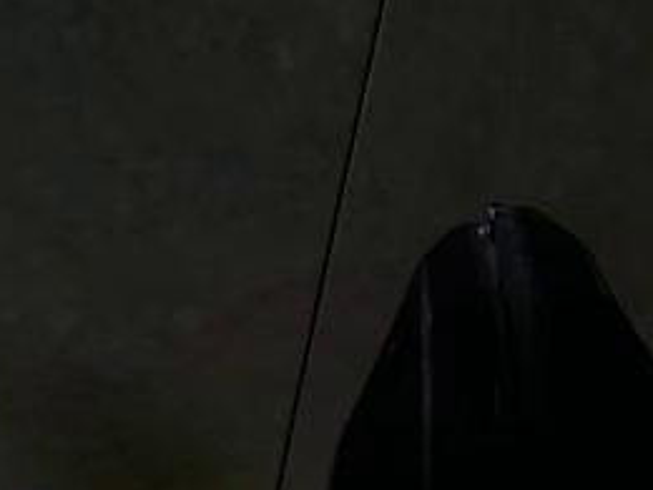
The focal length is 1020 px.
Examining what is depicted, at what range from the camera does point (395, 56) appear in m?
0.351

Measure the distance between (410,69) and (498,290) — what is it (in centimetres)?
27.8

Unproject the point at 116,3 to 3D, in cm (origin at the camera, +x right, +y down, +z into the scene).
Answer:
(-6.7, -7.8, 32.4)

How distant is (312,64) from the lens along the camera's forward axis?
0.353 metres

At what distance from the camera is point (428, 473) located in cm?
7.4

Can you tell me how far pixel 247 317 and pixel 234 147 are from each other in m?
0.142

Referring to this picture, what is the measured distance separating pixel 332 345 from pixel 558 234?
1.489 feet

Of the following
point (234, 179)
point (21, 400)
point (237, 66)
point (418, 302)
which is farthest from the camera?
point (21, 400)

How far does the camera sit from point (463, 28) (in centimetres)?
34.0

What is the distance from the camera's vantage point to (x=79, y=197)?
1.361 feet

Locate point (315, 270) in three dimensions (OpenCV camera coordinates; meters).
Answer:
(-0.004, 0.010, 0.477)

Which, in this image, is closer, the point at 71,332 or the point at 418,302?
the point at 418,302

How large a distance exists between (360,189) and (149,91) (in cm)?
10.2

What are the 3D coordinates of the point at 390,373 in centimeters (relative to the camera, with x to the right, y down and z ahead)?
(0.5, 1.0, 8.4)

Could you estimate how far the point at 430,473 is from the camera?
7.4cm

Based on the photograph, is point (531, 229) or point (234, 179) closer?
point (531, 229)

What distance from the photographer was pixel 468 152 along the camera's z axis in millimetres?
402

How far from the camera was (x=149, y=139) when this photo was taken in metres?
0.385

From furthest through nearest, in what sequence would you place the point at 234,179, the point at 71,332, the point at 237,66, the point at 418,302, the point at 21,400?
the point at 21,400 → the point at 71,332 → the point at 234,179 → the point at 237,66 → the point at 418,302

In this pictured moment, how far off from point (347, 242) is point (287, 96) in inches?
4.17

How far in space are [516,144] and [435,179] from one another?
0.124ft

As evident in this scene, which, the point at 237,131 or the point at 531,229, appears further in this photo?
the point at 237,131

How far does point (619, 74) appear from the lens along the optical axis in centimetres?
36.5
